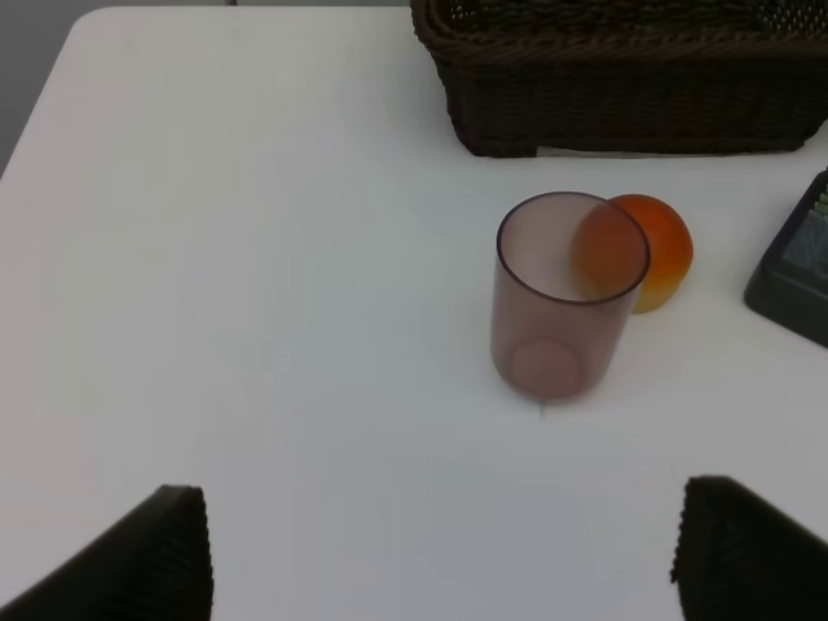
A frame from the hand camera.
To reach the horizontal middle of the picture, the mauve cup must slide left.
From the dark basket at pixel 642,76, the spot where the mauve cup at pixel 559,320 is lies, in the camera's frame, 2.7 inches to the left, 5.5 inches down and 4.2 inches back.
